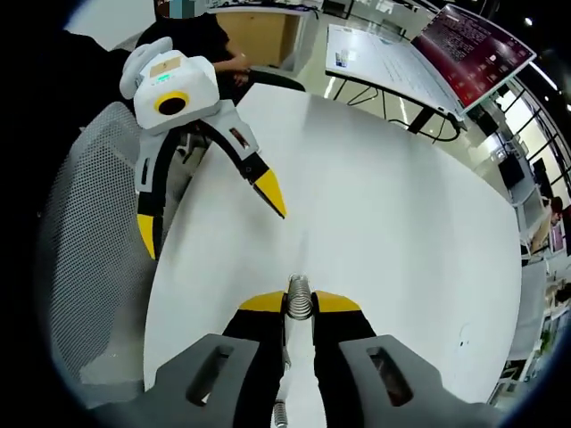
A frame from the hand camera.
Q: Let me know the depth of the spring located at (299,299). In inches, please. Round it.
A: 4 in.
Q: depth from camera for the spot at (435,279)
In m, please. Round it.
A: 0.24 m.
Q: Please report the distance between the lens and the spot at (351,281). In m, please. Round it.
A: 0.23 m.
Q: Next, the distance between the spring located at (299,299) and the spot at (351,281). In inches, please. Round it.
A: 6 in.
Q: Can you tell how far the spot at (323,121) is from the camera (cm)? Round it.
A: 34 cm.
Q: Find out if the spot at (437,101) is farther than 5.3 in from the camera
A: Yes.
